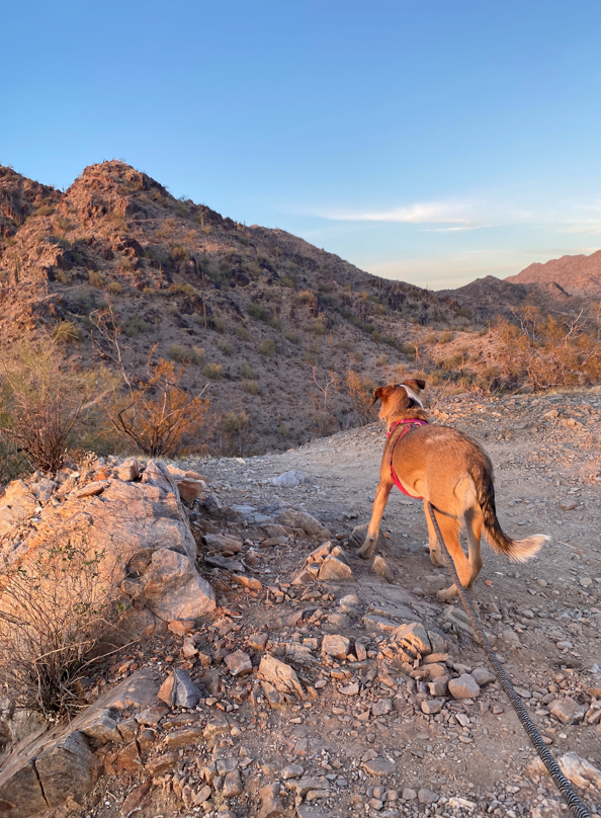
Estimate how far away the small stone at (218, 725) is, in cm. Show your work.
Edges: (203, 731), (229, 723)
Physical span ≈ 14.2 cm
Span in the image = sqrt((229 - 203)^2 + (731 - 723)^2) = 27 px
Focal length ≈ 480 px
Distance from the camera = focal length * physical span / span in the image = 480 * 14.2 / 27 = 252.4 cm
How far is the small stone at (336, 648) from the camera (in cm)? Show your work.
Edges: (321, 646), (350, 646)
Physical span ≈ 18.8 cm
Span in the image = 350 - 321 = 29 px
Distance from the camera = focal length * physical span / span in the image = 480 * 18.8 / 29 = 311.2 cm
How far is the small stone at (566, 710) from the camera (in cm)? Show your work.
Edges: (552, 701), (582, 719)
Physical span ≈ 19.1 cm
Span in the image = sqrt((582 - 552)^2 + (719 - 701)^2) = 35 px
Distance from the camera = focal length * physical span / span in the image = 480 * 19.1 / 35 = 261.9 cm
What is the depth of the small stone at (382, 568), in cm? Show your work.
Edges: (371, 565), (394, 577)
Physical span ≈ 22.7 cm
Span in the image = sqrt((394 - 371)^2 + (577 - 565)^2) = 26 px
Distance from the camera = focal length * physical span / span in the image = 480 * 22.7 / 26 = 419.1 cm
